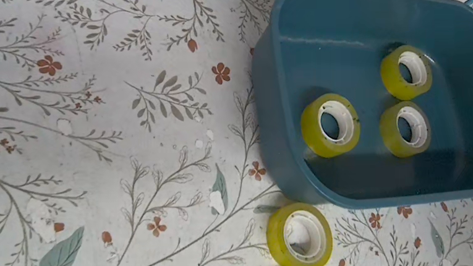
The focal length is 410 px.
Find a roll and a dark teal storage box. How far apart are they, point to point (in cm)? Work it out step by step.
Roll: pixel (298, 234), depth ≈ 32.2 cm
Dark teal storage box: pixel (336, 25), depth ≈ 38.2 cm
Offset across the image ≈ 17.0 cm
Depth offset = 38.2 - 32.2 = 6.0 cm
Total distance = √(offset across the image² + depth offset²) = √(17.0² + 6.0²) = 18.0 cm
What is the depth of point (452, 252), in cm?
38.6
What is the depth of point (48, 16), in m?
0.296
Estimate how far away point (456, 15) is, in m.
0.396
